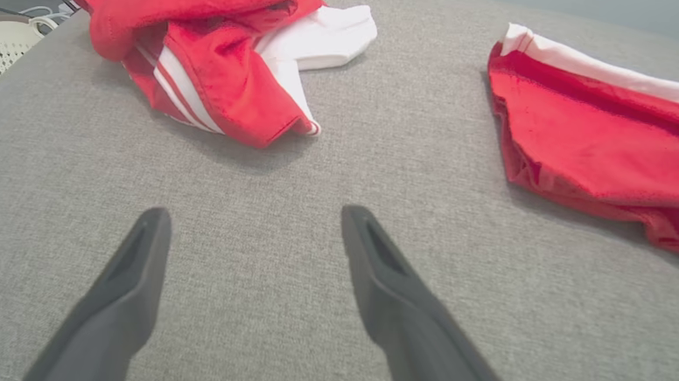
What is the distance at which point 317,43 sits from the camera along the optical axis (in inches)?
11.07

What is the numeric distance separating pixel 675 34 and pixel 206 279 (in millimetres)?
926

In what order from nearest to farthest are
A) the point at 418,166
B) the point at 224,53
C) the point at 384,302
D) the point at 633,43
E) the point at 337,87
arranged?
1. the point at 384,302
2. the point at 224,53
3. the point at 418,166
4. the point at 337,87
5. the point at 633,43

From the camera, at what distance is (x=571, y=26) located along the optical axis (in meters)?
0.439

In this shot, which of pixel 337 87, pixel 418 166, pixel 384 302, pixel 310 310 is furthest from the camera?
pixel 337 87

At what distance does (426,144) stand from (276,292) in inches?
4.96

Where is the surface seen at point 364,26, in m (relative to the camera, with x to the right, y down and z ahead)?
(0.016, -0.111, 0.297)

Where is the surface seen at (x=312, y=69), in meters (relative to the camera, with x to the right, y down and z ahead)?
(-0.018, -0.082, 0.292)

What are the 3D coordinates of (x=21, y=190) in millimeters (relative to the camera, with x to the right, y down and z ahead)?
(-159, 0, 191)

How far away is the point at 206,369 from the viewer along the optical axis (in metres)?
0.163

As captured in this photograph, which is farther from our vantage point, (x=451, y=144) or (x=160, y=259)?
(x=451, y=144)

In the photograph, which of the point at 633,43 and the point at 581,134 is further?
the point at 633,43

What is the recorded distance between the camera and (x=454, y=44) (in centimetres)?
35.4

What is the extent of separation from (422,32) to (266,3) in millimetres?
174

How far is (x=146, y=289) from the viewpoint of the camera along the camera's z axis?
0.246 feet

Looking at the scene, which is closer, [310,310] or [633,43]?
[310,310]

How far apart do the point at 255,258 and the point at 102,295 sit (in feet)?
0.392

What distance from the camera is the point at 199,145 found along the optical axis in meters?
0.225

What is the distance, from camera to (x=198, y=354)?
16.5 centimetres

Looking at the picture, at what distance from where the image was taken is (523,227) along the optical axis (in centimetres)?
23.0

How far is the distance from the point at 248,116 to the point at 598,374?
7.38 inches

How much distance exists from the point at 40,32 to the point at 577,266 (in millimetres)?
902

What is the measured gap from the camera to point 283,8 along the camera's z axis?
229 mm
